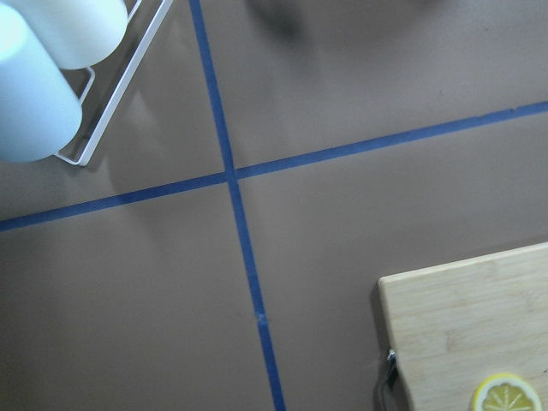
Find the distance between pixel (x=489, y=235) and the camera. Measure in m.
0.366 m.

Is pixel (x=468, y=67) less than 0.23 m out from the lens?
Nope.

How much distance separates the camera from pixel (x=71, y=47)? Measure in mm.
274 mm.

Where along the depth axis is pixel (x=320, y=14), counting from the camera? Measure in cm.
37.2 cm.

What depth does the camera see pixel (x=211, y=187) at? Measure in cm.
37.2 cm.

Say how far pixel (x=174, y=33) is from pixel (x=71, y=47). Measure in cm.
12.3 cm.

